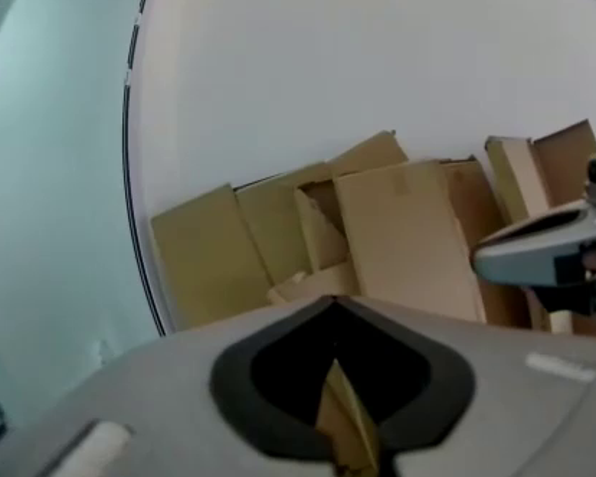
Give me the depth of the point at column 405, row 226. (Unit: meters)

0.492 m.

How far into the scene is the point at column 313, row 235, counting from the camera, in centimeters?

57.3 cm or so.

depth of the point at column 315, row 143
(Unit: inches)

Close to 28.8 in.

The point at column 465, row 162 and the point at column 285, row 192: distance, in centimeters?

I'd say 61.0 cm.

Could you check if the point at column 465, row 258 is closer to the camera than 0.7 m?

Yes.

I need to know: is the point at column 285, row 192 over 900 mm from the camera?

No.

